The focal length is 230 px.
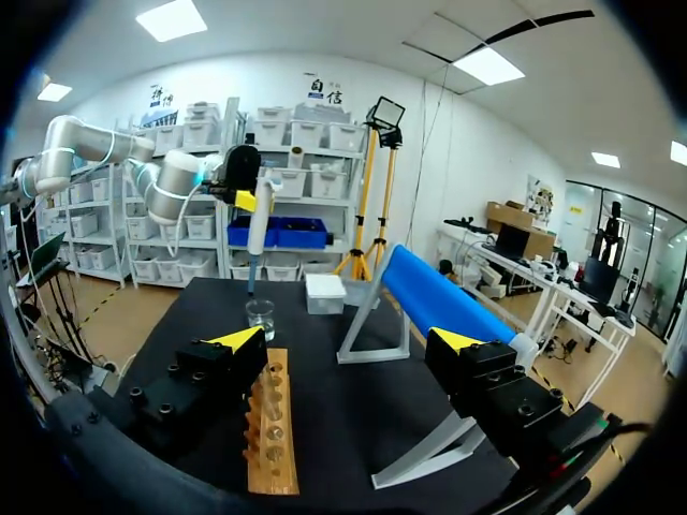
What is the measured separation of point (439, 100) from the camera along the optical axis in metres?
2.238

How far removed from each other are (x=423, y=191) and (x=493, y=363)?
9.086 feet

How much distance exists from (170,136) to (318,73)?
1.646 meters

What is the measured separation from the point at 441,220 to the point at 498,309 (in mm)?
1368

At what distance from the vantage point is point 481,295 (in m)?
2.135

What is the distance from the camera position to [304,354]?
1.492ft

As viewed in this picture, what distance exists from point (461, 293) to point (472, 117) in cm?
335.0

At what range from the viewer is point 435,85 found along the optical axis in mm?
2176

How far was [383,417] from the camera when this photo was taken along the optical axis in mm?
310

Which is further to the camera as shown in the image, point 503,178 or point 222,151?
point 503,178

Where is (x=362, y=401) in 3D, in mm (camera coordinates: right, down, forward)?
(26, 274, 346)

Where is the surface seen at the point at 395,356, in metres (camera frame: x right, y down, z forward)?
(0.106, 0.237, 0.461)

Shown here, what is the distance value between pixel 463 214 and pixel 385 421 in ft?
10.018

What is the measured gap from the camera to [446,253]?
2801 mm

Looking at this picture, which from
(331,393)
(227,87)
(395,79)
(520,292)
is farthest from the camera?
(520,292)

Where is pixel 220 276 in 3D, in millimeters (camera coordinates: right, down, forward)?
(-1173, 233, 1843)

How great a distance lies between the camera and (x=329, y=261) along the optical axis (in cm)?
243.0

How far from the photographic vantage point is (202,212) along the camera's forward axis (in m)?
2.028

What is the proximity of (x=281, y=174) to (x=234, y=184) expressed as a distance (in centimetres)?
135.7

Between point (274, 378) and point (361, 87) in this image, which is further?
point (361, 87)

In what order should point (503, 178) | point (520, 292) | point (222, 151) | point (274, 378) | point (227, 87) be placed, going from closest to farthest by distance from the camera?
1. point (274, 378)
2. point (222, 151)
3. point (227, 87)
4. point (520, 292)
5. point (503, 178)

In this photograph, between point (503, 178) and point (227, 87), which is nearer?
point (227, 87)

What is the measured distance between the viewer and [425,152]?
2.443m
